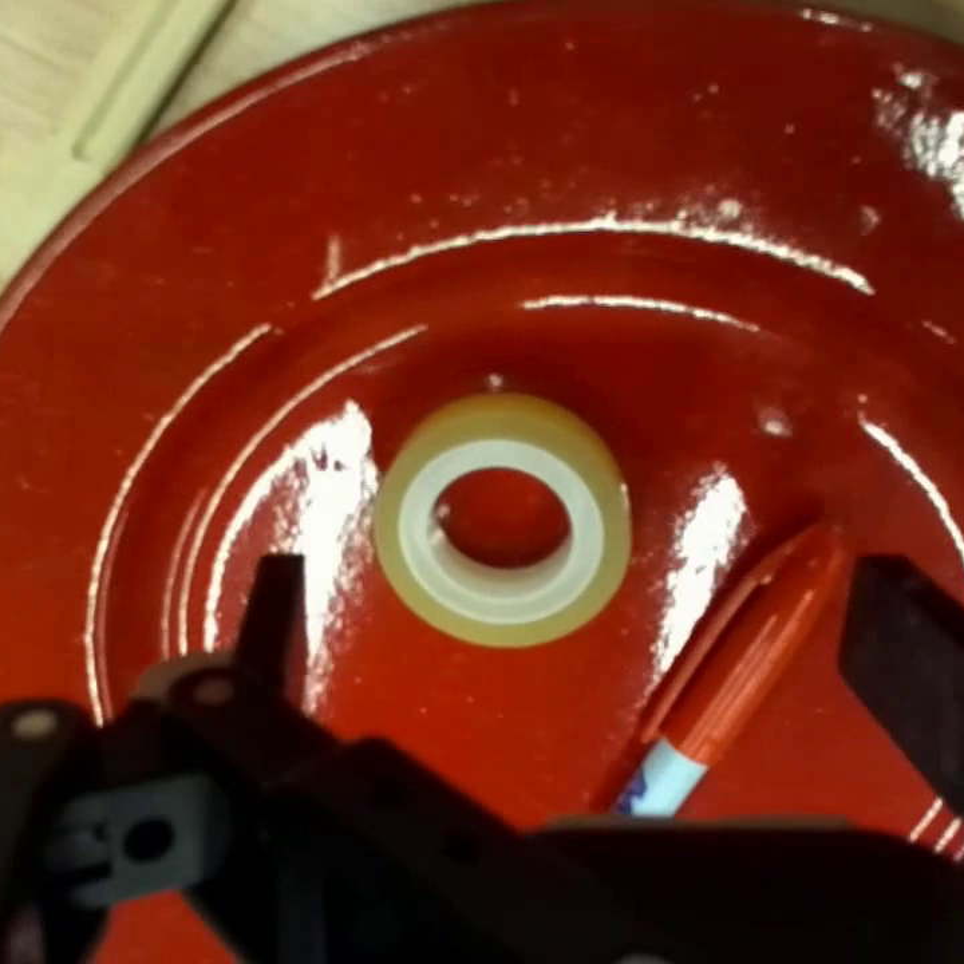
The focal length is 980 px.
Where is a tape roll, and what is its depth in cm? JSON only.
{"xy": [500, 607], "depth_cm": 18.2}
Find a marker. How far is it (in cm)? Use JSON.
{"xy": [720, 684], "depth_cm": 18.7}
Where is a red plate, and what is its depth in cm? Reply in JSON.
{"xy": [733, 222], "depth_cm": 15.1}
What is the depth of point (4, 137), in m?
0.177
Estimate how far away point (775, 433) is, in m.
0.173
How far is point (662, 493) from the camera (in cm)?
18.0
